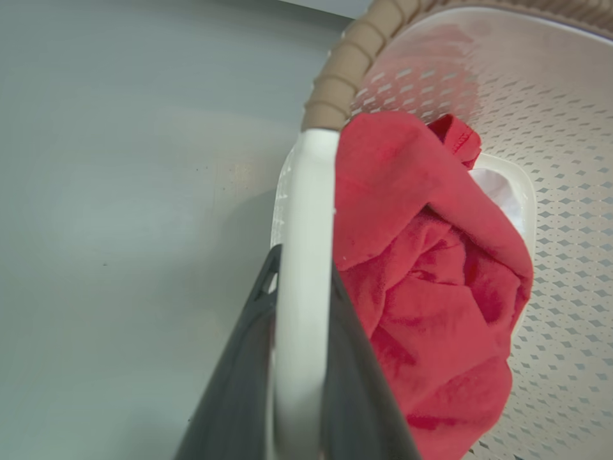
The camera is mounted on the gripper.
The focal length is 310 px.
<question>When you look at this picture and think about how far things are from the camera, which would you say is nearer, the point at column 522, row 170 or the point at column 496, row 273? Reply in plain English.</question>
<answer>The point at column 496, row 273 is closer to the camera.</answer>
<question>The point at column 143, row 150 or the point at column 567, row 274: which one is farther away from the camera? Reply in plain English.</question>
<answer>It's the point at column 567, row 274.</answer>
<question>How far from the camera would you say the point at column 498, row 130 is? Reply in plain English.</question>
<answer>Its depth is about 21.2 centimeters.</answer>
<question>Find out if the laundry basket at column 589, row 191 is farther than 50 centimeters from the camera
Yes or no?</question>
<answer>no</answer>
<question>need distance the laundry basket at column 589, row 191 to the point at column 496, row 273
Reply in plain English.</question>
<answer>It's about 13.9 centimeters.</answer>
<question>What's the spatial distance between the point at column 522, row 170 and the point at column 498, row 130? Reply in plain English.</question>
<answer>Roughly 6.6 centimeters.</answer>
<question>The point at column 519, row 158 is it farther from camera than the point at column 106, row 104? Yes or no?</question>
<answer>yes</answer>
